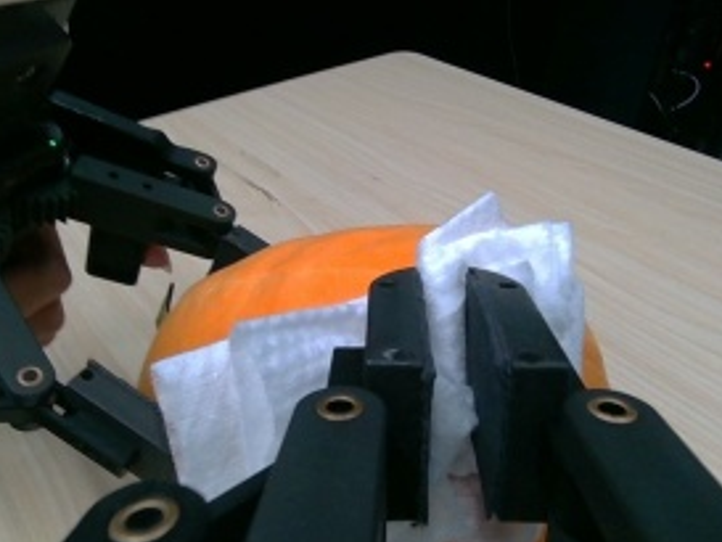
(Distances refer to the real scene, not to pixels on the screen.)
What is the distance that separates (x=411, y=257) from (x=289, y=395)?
0.158ft

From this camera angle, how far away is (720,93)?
1495 millimetres

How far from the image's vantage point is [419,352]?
0.245ft

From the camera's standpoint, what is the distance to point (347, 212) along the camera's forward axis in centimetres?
42.2

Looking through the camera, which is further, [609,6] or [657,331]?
[609,6]

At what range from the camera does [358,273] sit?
0.414 ft

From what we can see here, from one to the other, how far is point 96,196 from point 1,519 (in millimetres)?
152

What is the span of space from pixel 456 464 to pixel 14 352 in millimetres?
105

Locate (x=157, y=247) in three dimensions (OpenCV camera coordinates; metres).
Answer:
(-0.072, -0.008, 0.205)

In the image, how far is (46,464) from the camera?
0.258 meters

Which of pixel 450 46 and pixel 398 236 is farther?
pixel 450 46

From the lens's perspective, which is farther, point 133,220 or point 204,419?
point 133,220

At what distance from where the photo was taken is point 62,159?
172 mm

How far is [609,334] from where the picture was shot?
0.322 metres

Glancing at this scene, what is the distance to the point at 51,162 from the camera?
169 mm

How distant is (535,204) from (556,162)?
0.078 metres

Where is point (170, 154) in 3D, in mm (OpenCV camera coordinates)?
(-66, -40, 201)
